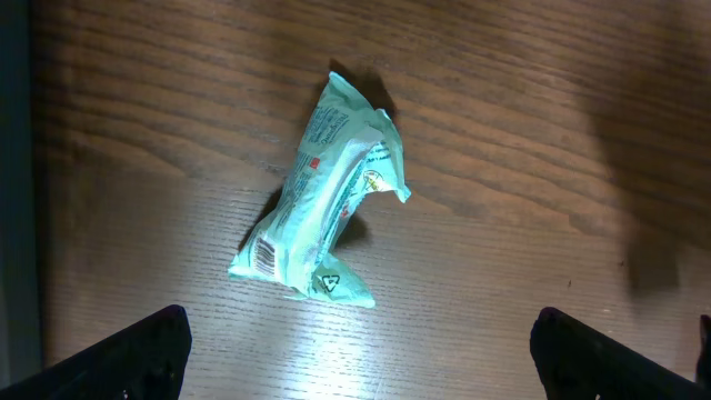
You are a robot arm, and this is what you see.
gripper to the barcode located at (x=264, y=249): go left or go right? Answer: left
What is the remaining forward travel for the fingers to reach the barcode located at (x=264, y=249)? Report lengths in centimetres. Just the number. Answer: 8.1
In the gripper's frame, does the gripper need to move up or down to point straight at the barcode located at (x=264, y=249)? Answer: down
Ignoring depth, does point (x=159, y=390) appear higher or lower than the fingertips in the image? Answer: lower
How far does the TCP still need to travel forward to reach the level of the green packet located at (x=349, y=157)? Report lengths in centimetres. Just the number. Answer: 8.9
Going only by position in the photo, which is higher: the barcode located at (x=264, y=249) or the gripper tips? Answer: the barcode located at (x=264, y=249)
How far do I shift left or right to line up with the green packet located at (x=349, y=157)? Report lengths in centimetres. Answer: left: 0.4
